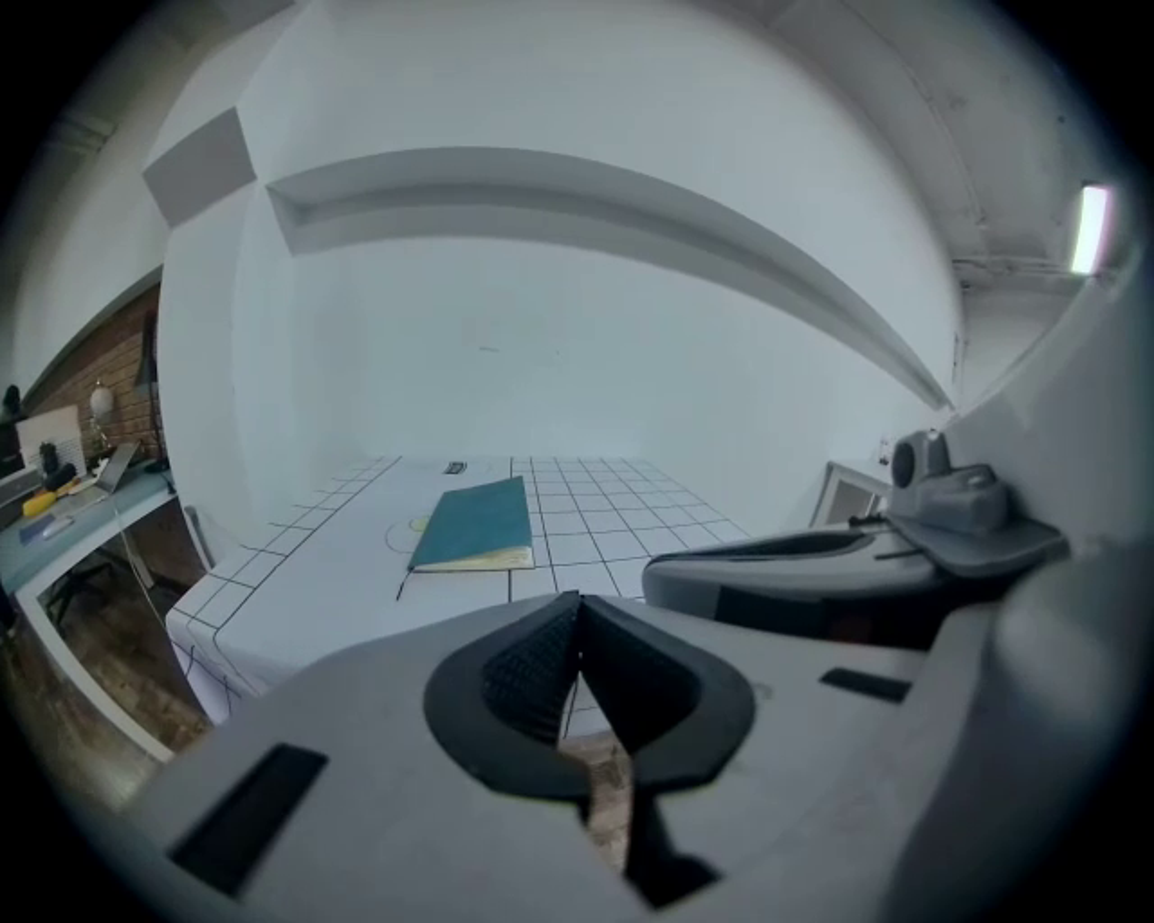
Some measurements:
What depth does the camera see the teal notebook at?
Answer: about 33.9 centimetres
